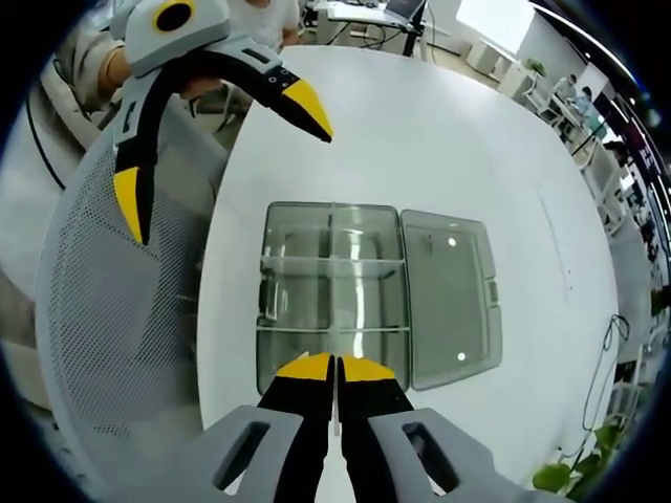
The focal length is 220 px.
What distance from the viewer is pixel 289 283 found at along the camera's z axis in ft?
0.675

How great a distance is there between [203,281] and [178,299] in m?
0.046

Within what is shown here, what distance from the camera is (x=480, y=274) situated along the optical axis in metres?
0.199

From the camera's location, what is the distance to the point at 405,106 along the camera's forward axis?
32.5cm

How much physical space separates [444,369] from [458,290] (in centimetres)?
7.7

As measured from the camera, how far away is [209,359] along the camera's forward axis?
174mm

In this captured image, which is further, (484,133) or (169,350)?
(484,133)

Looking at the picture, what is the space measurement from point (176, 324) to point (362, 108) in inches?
15.98

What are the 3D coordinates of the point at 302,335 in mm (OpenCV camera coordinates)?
(-31, 73, 192)

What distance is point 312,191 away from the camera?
24.3 centimetres

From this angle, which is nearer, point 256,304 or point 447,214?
point 256,304

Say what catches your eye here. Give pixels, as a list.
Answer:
- thin clear divider (336,419)

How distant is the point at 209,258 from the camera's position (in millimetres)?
208

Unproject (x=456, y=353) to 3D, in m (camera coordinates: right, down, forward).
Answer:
(0.111, 0.090, 0.169)

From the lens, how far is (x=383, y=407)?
0.200 ft

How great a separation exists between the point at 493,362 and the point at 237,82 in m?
0.333

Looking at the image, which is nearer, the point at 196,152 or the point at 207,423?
the point at 207,423

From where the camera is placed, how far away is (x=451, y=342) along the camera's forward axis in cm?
17.3
